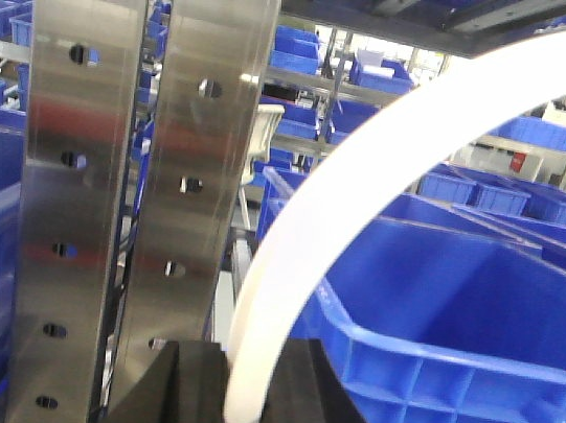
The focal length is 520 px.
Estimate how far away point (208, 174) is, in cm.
25.2
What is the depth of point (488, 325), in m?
0.63
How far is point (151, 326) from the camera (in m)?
0.28
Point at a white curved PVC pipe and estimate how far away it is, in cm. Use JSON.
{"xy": [471, 99], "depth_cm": 8.4}
